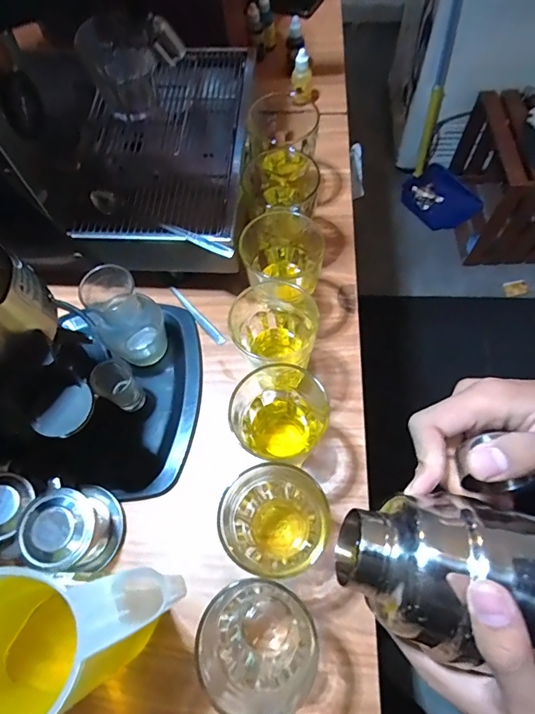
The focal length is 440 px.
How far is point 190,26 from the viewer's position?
1.918ft

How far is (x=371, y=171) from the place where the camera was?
73.83 inches

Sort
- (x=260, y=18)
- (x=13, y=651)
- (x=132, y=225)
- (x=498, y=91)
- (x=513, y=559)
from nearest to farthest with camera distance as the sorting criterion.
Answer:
(x=513, y=559) < (x=13, y=651) < (x=132, y=225) < (x=260, y=18) < (x=498, y=91)

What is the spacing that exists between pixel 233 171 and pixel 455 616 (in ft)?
1.680

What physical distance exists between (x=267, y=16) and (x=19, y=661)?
904mm

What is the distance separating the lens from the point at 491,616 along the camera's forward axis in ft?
0.609

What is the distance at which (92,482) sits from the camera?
0.478m

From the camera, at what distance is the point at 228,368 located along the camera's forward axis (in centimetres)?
54.0

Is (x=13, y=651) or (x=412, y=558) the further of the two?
(x=13, y=651)

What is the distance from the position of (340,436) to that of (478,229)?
1.794m

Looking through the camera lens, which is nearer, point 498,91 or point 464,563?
point 464,563

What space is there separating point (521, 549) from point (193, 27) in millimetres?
688

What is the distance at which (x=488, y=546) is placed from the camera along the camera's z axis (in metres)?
0.222

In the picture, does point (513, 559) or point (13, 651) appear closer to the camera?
point (513, 559)

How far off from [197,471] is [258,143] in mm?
412

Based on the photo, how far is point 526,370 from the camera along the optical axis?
166.1 cm

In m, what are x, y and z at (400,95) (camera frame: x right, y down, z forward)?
(0.578, -1.133, 1.908)

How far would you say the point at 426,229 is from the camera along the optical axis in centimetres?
190.8

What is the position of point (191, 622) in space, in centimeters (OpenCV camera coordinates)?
(-7.5, 26.2, 43.3)

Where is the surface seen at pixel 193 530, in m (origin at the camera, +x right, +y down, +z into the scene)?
(-0.080, 0.187, 0.472)

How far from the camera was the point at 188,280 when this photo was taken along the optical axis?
57.9 centimetres

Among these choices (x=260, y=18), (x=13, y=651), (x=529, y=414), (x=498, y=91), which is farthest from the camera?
(x=498, y=91)
